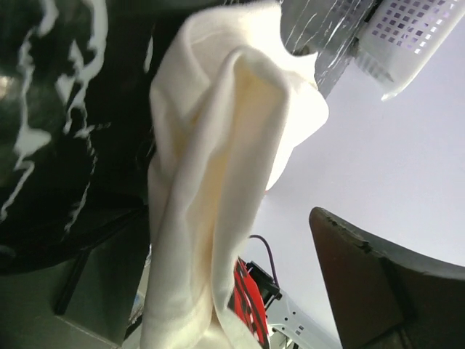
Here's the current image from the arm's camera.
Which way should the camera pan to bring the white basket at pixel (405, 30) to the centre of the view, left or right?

Right.

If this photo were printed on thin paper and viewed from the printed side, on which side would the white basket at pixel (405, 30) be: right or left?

Right.

